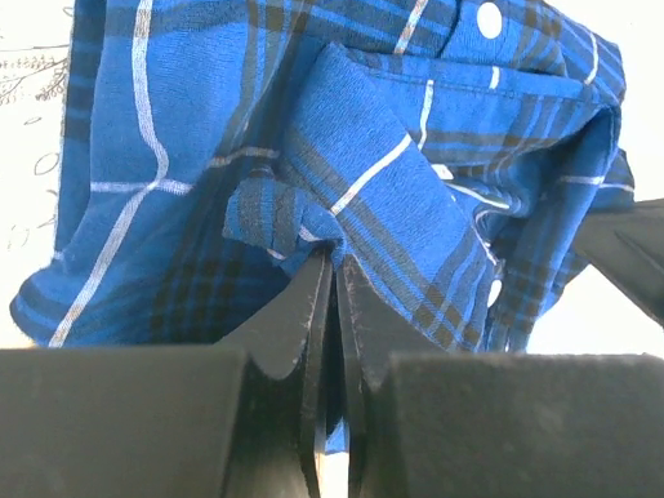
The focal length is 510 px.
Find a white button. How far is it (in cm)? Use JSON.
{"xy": [490, 17], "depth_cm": 18.9}
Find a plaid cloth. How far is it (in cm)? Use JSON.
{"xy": [306, 71], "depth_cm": 16.7}
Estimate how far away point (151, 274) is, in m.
0.152
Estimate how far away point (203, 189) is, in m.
0.150
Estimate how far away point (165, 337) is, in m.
0.164
